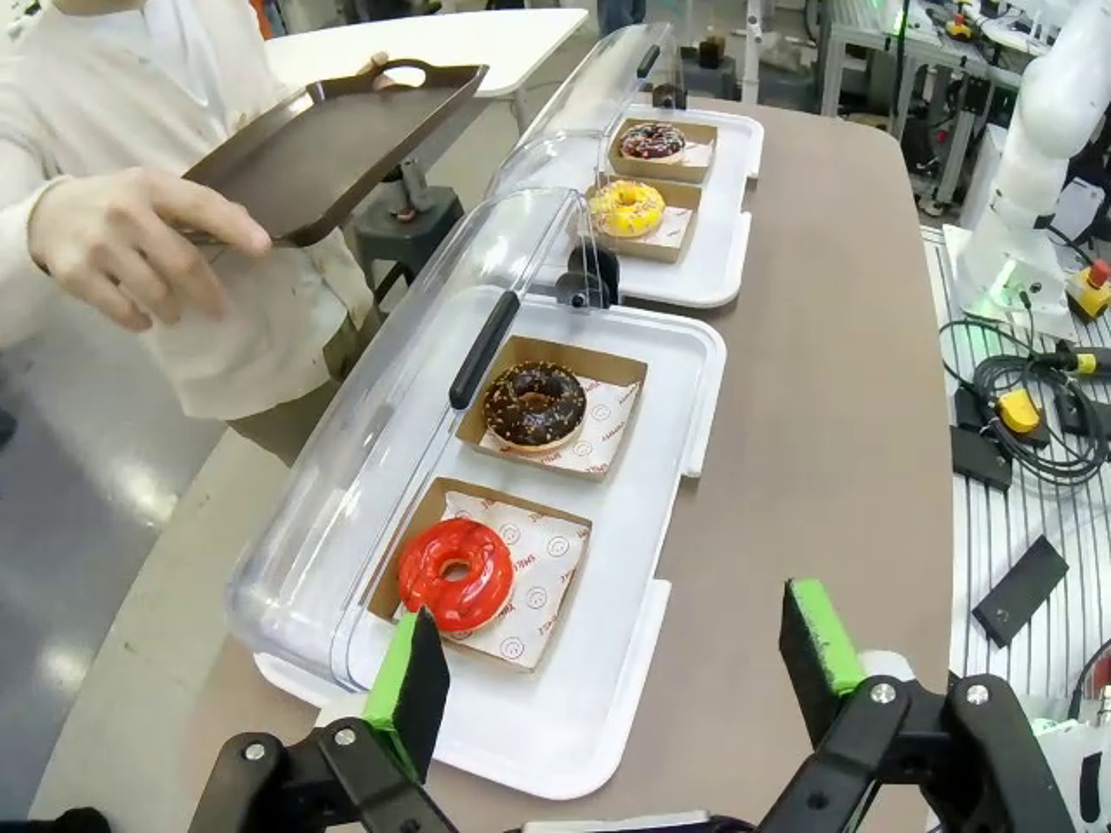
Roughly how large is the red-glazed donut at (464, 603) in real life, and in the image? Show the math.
True size: about 8.9 cm
Opposite edges: (400, 576), (512, 576)
Apparent size = 512 - 400 = 112 px
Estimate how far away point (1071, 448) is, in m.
0.661
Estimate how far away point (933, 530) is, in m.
0.484
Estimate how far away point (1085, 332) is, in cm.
77.8
